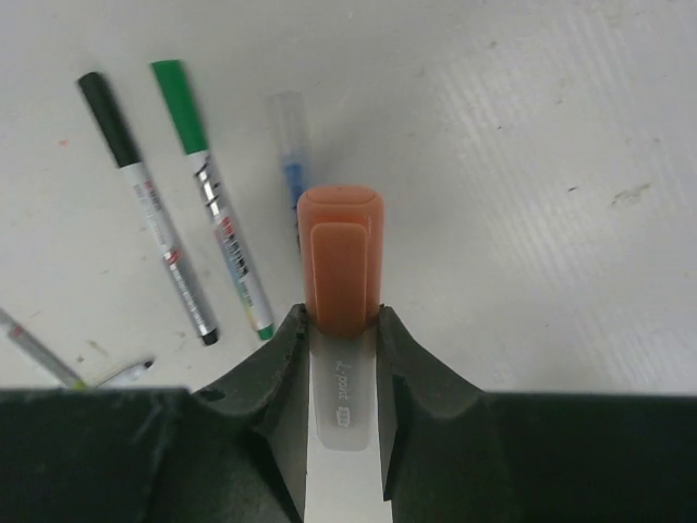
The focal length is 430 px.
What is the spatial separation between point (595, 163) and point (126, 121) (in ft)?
0.701

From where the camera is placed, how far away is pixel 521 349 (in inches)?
8.47

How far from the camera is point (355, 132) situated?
0.189 m

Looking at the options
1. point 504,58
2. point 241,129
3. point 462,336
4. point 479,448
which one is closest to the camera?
point 479,448

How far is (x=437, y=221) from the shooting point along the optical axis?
0.650 feet

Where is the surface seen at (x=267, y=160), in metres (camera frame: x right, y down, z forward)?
(-0.039, -0.048, 0.198)

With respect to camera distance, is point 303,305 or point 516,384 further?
point 516,384

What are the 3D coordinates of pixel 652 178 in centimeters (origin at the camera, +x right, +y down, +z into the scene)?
(13.0, -3.7, 18.0)

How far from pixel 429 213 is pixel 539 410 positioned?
0.169 m

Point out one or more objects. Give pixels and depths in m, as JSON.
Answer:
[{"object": "blue pen", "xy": [289, 147], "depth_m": 0.194}, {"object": "green-capped pen", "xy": [212, 196], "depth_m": 0.200}, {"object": "black-capped pen", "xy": [147, 207], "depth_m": 0.208}, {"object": "orange cap", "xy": [341, 259], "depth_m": 0.114}]

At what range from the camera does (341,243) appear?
0.111 meters

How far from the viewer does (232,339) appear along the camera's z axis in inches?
9.26

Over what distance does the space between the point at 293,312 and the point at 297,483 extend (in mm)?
52

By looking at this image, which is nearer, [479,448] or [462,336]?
[479,448]

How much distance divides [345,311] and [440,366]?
0.132 ft

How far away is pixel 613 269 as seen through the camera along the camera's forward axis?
195 millimetres

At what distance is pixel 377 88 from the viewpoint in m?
0.181

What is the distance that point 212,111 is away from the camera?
193 mm
